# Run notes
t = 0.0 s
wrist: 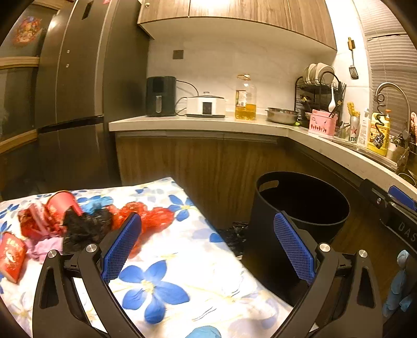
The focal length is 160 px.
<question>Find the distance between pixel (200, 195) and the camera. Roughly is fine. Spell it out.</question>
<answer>Ninety-two centimetres.</answer>
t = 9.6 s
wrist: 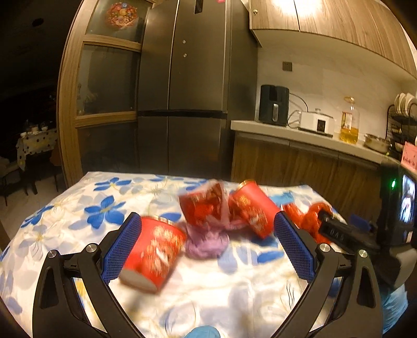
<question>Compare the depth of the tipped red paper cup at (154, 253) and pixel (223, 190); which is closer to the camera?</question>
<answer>The tipped red paper cup at (154, 253).</answer>
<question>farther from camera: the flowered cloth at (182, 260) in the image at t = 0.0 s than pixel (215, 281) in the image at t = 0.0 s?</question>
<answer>Yes.</answer>
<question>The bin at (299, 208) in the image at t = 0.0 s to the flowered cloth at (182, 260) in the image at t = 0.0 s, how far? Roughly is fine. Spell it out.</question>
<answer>Thirty-five centimetres.</answer>
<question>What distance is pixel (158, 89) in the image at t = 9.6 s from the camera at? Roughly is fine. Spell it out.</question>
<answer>Ninety-two centimetres.</answer>
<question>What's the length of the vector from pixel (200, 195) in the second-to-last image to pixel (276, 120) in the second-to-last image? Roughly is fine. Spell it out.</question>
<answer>Seventy-seven centimetres.</answer>
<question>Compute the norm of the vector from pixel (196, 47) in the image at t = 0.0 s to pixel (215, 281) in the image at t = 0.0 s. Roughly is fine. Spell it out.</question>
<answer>One hundred forty-seven centimetres.</answer>
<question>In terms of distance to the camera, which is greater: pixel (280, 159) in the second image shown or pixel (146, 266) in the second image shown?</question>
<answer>Pixel (280, 159) in the second image shown.</answer>
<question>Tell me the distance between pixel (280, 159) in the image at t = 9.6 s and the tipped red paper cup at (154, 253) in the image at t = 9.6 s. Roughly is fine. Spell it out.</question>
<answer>Eighty-two centimetres.</answer>
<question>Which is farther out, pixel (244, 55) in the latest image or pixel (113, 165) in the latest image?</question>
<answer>Pixel (113, 165) in the latest image.</answer>
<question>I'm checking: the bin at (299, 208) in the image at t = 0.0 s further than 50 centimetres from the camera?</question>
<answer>No.</answer>
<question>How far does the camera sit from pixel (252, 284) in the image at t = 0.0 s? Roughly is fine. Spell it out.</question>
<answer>Nineteen centimetres.</answer>
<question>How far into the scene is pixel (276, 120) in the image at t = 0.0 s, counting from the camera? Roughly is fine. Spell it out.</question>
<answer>One hundred seven centimetres.</answer>
